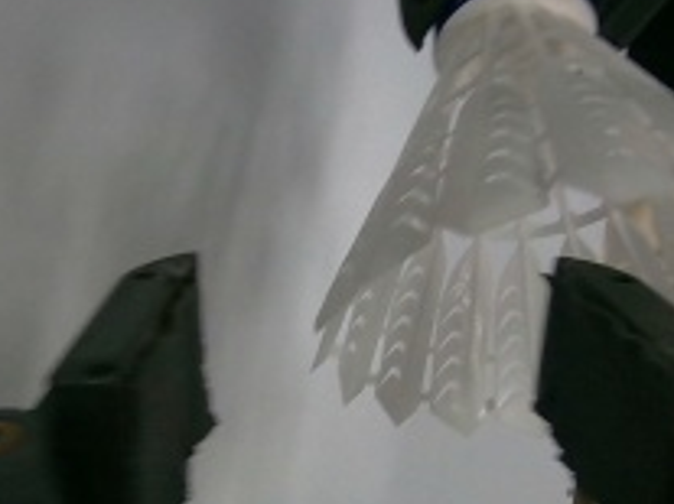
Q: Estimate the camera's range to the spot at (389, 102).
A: 22.2 centimeters
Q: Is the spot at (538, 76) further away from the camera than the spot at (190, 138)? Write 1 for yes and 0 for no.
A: 0
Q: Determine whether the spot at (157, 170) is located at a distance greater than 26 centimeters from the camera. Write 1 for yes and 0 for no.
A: 0
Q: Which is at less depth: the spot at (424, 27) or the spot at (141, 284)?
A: the spot at (141, 284)
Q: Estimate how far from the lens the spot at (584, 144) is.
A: 8.9 centimeters
